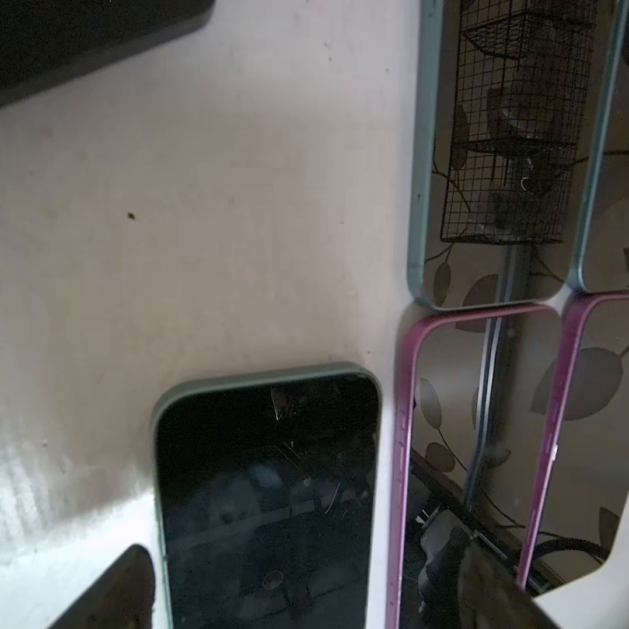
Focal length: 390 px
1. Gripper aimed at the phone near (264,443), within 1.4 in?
Yes
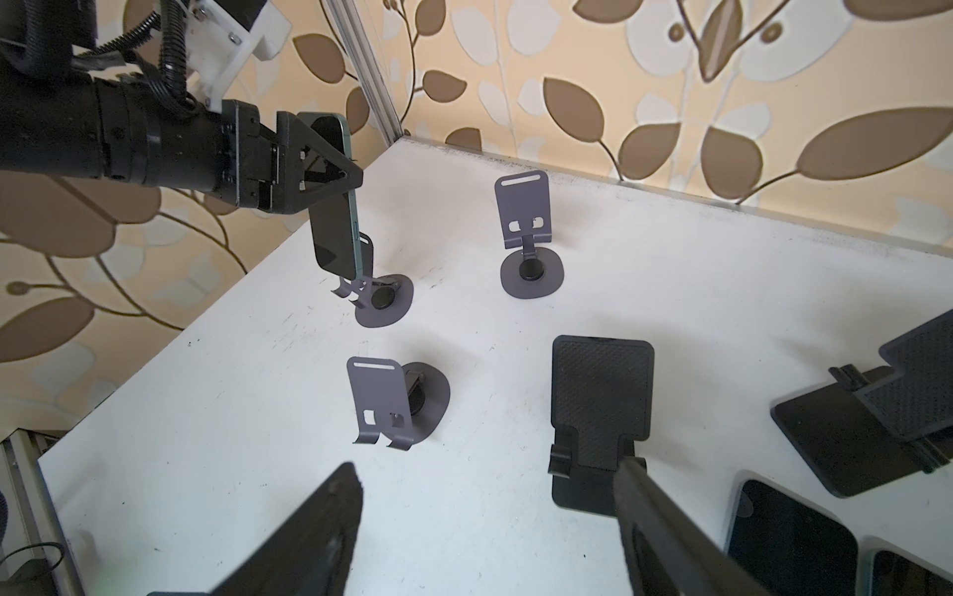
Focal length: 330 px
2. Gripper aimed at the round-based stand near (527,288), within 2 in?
No
